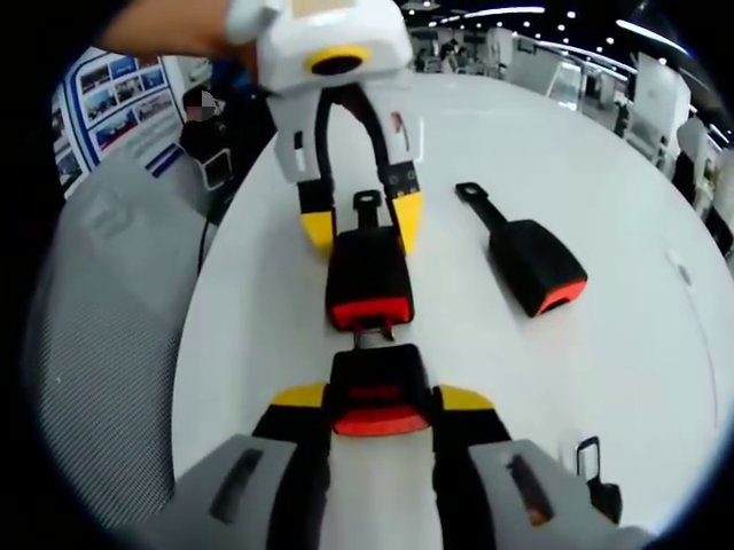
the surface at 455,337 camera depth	5.5 inches
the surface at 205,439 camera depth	4.3 inches
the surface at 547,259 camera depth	5.1 inches
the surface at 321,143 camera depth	5.5 inches
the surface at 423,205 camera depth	8.6 inches
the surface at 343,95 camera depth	4.9 inches
